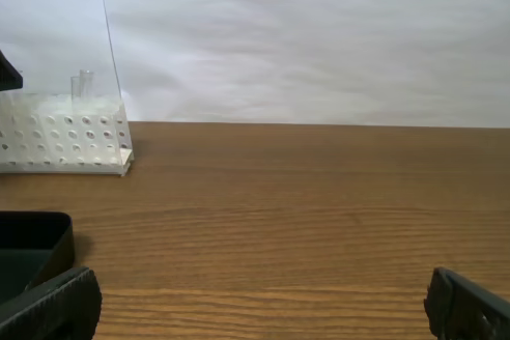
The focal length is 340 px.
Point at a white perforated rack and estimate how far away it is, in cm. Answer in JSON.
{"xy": [40, 134], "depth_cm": 42.9}
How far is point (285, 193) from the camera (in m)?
0.443
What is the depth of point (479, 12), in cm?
54.1
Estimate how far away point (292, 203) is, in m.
0.426
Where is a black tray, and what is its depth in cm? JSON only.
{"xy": [1, 251], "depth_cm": 33.2}
